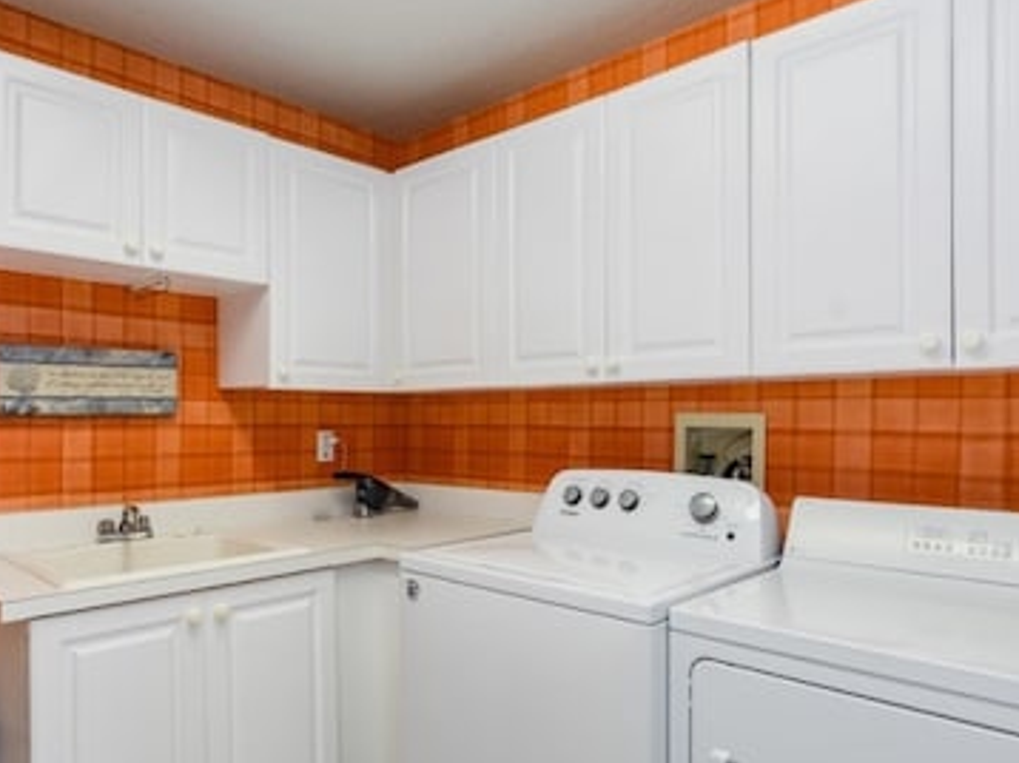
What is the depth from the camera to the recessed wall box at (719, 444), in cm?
207.0
